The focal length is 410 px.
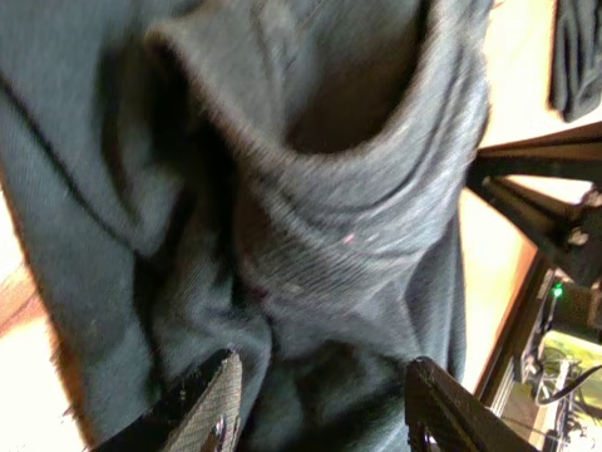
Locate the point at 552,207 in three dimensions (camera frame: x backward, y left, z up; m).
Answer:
(-0.187, -0.121, 0.009)

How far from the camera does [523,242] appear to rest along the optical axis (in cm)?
42.1

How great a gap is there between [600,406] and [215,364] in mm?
1535

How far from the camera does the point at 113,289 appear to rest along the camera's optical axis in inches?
4.13

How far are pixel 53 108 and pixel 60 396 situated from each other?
2.67 inches

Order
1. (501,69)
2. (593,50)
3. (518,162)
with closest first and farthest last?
(518,162), (501,69), (593,50)

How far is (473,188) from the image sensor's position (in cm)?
20.0

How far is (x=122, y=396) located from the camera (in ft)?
0.366

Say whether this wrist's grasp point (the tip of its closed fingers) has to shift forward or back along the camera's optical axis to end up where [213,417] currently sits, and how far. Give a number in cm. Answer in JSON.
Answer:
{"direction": "back", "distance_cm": 1.9}

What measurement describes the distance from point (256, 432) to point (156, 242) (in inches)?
3.30

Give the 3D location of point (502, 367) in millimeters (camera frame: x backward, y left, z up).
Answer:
(-408, -209, -147)

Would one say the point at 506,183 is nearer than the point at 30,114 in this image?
No

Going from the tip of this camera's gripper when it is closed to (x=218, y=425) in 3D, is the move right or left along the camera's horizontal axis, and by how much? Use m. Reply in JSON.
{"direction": "left", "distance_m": 0.021}

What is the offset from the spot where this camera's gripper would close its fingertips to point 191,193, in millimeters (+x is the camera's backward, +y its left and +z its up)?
(-13, 33, 42)

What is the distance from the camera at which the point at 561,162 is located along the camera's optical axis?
0.161 m

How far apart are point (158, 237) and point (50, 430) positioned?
5.3cm

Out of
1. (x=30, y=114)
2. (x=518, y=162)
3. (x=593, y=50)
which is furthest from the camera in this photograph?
(x=593, y=50)

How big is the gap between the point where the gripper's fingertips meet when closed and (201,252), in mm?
43

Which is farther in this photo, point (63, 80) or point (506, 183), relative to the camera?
point (506, 183)

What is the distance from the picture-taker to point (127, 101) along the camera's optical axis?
0.311 ft

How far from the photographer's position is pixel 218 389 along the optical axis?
0.079 meters

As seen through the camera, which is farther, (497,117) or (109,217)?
(497,117)

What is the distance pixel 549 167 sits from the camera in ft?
0.541

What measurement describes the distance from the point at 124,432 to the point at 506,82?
1.039 feet

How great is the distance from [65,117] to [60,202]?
0.73 inches

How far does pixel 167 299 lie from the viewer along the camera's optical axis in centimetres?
11.1

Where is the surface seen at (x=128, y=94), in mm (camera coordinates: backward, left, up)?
(-95, 39, 30)
